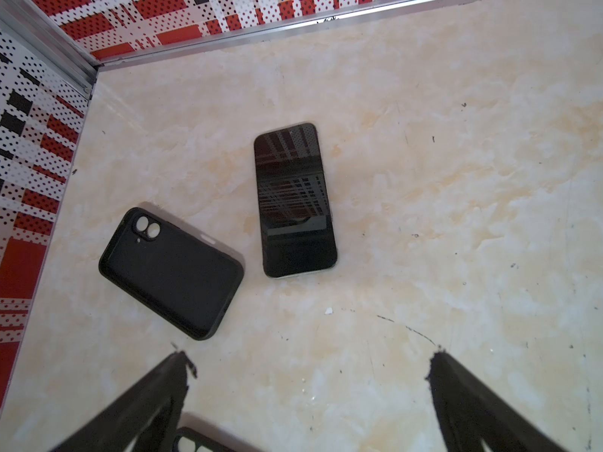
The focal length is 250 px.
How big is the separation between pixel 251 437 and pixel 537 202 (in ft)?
0.99

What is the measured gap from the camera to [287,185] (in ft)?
0.83

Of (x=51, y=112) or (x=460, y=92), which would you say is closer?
(x=460, y=92)

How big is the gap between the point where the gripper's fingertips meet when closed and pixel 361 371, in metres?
0.13

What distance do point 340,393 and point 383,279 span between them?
9.3 centimetres

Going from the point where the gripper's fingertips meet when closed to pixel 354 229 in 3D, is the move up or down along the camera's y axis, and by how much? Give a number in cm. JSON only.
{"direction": "up", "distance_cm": 4.7}

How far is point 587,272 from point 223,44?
1.513 feet

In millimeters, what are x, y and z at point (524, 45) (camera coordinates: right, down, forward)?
(232, -176, 257)

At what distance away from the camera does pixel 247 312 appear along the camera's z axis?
0.775 feet

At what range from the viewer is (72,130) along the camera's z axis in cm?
40.6

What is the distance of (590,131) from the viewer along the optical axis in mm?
220

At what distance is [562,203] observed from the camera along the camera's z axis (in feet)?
0.69

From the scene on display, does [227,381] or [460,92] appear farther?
[460,92]

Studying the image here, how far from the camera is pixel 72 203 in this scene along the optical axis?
315 mm

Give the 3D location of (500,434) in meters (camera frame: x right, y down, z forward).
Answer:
(0.048, 0.047, 0.060)

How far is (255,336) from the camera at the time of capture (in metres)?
0.23

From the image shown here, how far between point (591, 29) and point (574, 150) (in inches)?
5.40

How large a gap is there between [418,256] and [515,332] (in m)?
0.09

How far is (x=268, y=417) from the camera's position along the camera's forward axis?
0.21m

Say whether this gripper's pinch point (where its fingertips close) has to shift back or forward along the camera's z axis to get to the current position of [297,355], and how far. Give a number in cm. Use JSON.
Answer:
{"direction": "forward", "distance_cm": 12.3}

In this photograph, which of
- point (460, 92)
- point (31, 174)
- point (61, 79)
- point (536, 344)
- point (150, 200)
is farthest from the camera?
point (61, 79)

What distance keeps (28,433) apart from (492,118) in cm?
52.2

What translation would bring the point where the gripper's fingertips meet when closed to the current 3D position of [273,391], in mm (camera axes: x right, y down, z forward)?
(-25, 79, 119)

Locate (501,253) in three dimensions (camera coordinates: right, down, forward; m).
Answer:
(0.167, 0.022, 0.208)

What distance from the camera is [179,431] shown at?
214mm

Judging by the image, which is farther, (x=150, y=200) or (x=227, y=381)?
(x=150, y=200)

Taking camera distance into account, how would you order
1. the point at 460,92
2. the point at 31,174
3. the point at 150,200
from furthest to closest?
the point at 31,174
the point at 150,200
the point at 460,92
